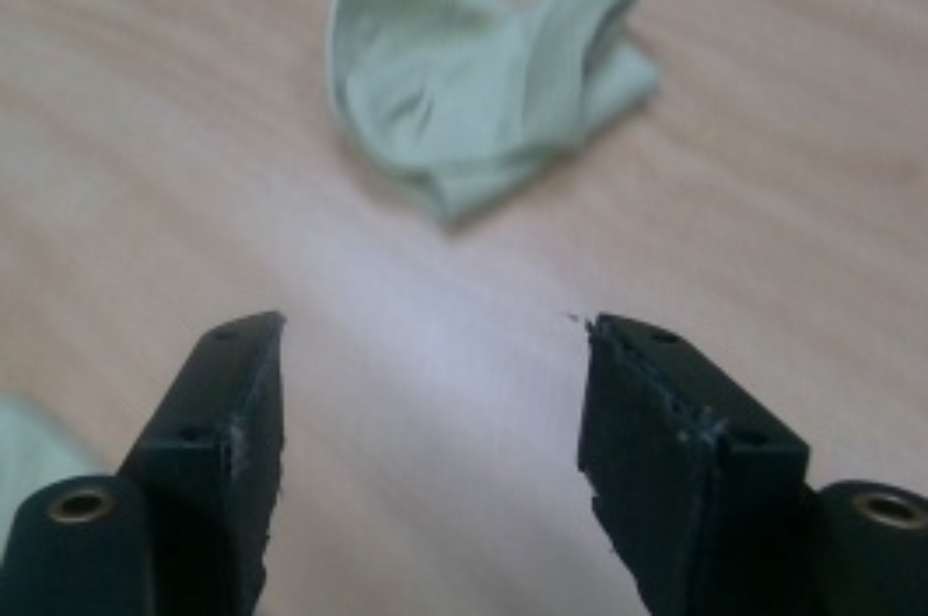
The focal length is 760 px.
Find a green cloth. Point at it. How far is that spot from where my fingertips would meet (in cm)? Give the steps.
Where the fingertips would meet: pixel (419, 386), depth ≈ 11.2 cm
Green cloth: pixel (481, 85), depth ≈ 22.6 cm
Forward = object depth - fingertip depth = 22.6 - 11.2 = 11.4 cm
Right of the fingertips ≈ 2.8 cm
Down from the fingertips ≈ -8.3 cm
Total distance = √(forward² + right² + down²) = √(11.4² + 2.8² + (-8.3)²) = 14.4 cm
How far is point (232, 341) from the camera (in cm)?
9.7
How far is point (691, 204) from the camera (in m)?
0.212
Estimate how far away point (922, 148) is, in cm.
21.4
